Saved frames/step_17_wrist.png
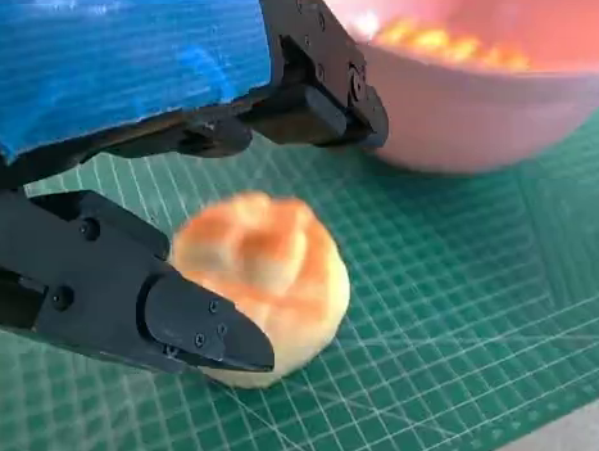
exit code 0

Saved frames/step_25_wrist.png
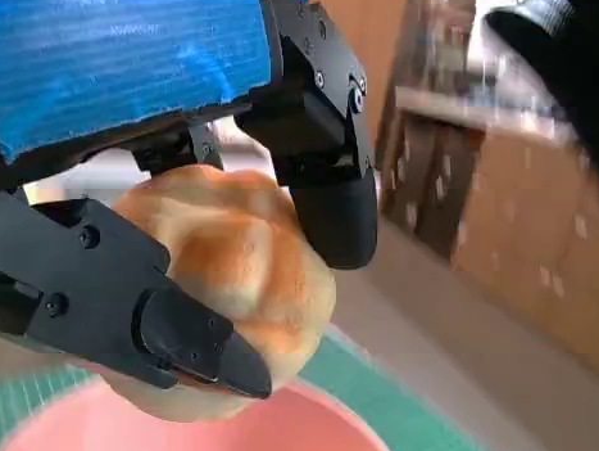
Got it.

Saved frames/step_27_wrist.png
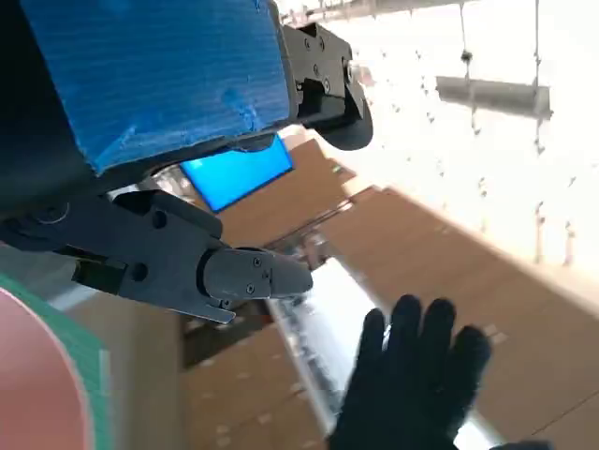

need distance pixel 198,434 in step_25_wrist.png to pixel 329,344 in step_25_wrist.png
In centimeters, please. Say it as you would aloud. twenty-five centimetres
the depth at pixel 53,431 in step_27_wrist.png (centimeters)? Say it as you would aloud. twenty-seven centimetres
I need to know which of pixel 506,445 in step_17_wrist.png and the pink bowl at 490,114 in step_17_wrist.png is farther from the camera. the pink bowl at 490,114 in step_17_wrist.png
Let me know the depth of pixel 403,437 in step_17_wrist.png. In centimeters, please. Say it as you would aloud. nineteen centimetres
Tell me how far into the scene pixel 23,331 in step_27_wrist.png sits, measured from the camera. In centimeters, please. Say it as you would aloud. twenty-nine centimetres
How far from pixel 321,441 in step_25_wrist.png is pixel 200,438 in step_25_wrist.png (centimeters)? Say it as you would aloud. seven centimetres
